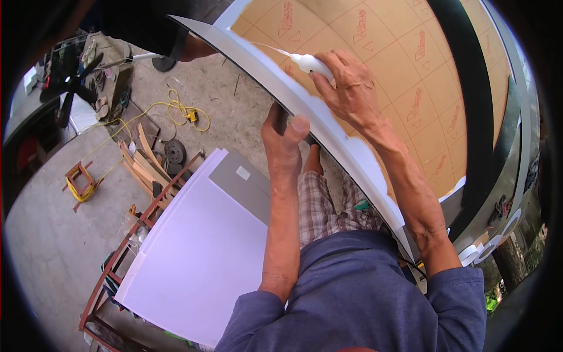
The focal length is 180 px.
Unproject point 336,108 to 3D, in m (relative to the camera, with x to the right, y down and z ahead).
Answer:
(0.083, -0.103, 0.231)

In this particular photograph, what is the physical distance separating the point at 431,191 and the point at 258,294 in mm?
361

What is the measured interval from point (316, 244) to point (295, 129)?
359 mm

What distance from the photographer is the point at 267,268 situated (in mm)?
345

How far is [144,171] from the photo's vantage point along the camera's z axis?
98.4 cm

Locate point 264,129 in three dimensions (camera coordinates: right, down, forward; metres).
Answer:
(-0.020, -0.081, 0.271)

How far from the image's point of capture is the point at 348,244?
387mm

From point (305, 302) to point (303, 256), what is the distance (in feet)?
0.664

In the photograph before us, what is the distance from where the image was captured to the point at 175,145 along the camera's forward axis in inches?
51.22

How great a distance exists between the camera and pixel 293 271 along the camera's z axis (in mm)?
351

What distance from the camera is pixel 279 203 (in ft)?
0.982

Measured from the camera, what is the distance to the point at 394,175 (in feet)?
0.803

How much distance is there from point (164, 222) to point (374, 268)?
0.937 metres

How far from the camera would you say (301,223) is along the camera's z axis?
58.8 centimetres

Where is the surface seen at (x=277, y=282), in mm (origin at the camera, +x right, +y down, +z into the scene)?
(0, 211, 334)

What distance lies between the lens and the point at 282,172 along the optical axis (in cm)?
26.7
